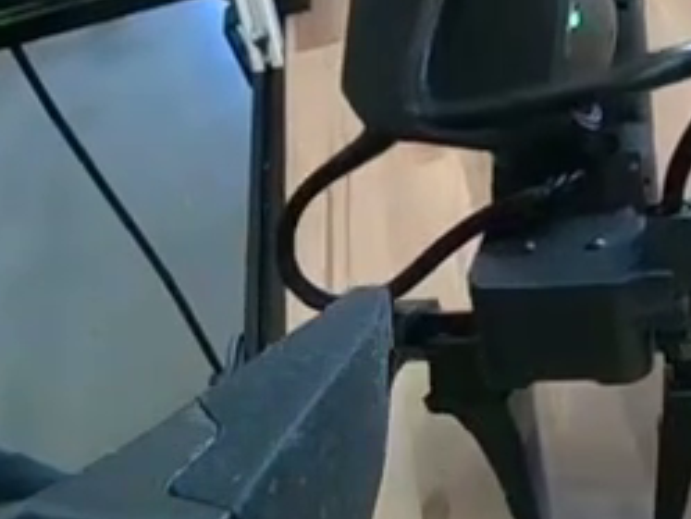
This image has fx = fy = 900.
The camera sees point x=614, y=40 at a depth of 24.3 cm.
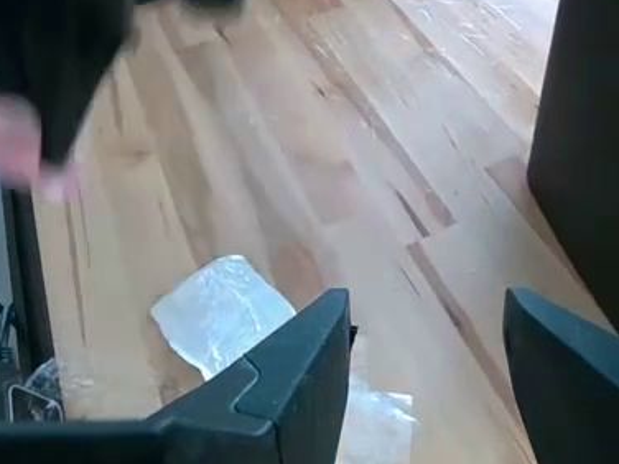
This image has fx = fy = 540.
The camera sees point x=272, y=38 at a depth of 51.7 cm.
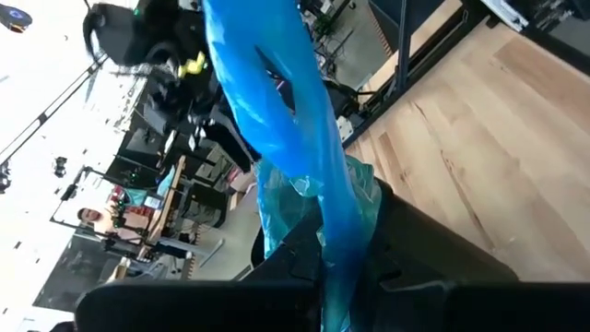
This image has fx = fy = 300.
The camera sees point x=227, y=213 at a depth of 428.2 cm.
